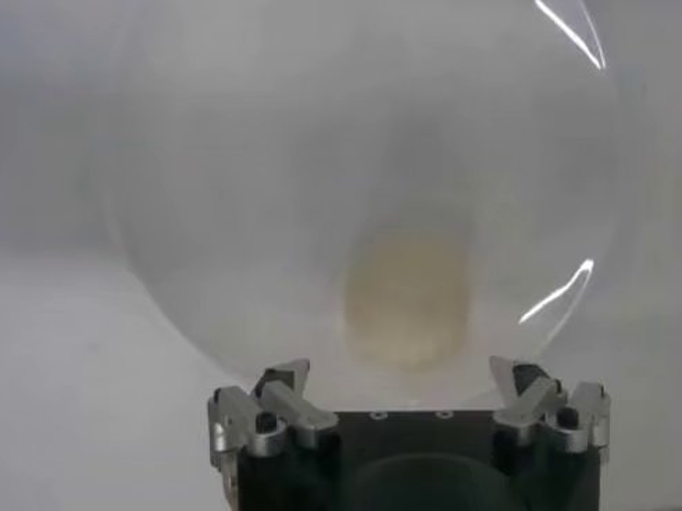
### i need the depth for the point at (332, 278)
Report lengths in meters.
0.287

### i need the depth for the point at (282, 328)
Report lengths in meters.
0.285

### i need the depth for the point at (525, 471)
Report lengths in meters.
0.133

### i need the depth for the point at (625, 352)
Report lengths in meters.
0.327

